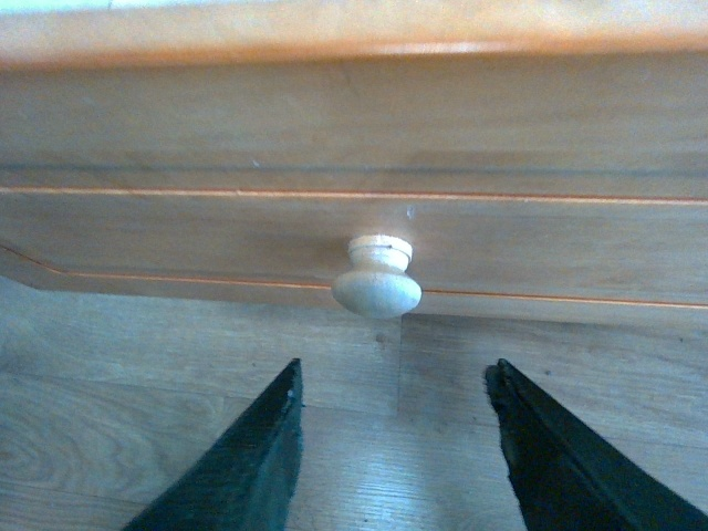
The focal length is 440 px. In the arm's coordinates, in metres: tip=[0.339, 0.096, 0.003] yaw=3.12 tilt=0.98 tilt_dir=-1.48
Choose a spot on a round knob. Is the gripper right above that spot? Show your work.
Round knob: at (377, 290)
Spot straight below the gripper: (421, 455)
Gap right in the picture ~ -0.001 m
Gap up in the picture ~ 0.014 m
Picture right, in the arm's axes = (cos(yaw), sin(yaw)) = (cos(3.12), sin(3.12)) = (-1.000, 0.022)
Picture up, in the arm's axes = (-sin(yaw), cos(yaw)) = (-0.022, -1.000)
Move = gap right * picture right + gap up * picture up = -0.001 * (-1.000, 0.022) + 0.014 * (-0.022, -1.000) = (0.001, -0.014) m
New position = tip + move = (0.339, 0.096) + (0.001, -0.014) = (0.340, 0.082) m
Length of the move = sqrt(0.001**2 + (-0.014)**2) = 0.014 m
Lined up (within 0.02 m)? 0.014 < 0.02, so yes
